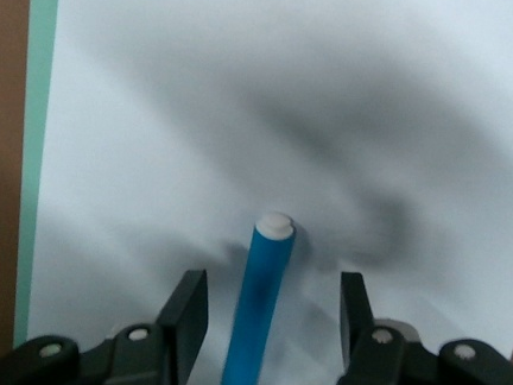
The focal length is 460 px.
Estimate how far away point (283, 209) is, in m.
0.189
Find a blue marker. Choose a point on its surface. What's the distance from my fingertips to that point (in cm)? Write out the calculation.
Where the fingertips would meet: at (276, 298), depth ≈ 16.4 cm
Blue marker: at (273, 235), depth ≈ 18.1 cm
Ahead = object depth - fingertip depth = 18.1 - 16.4 = 1.7 cm
Right of the fingertips ≈ -0.2 cm
Down from the fingertips ≈ -1.9 cm
Distance = sqrt(ahead^2 + right^2 + down^2) = sqrt(1.7^2 + (-0.2)^2 + (-1.9)^2) = 2.6 cm
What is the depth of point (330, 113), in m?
0.179
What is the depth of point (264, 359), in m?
0.205
